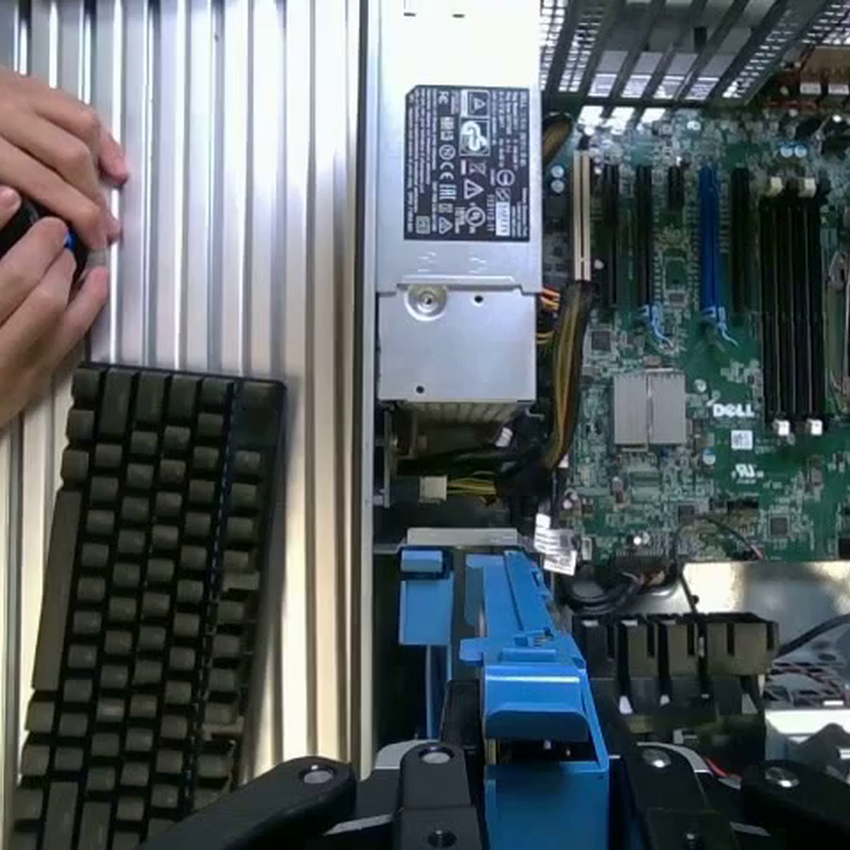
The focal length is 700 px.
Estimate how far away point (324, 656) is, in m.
0.430
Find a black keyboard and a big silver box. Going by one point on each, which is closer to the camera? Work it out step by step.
Black keyboard: at (169, 461), depth ≈ 40.4 cm
Big silver box: at (457, 301), depth ≈ 28.0 cm
Comparison: 28.0 < 40.4
Closer to the camera: big silver box
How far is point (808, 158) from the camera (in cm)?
44.4
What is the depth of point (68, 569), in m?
0.400
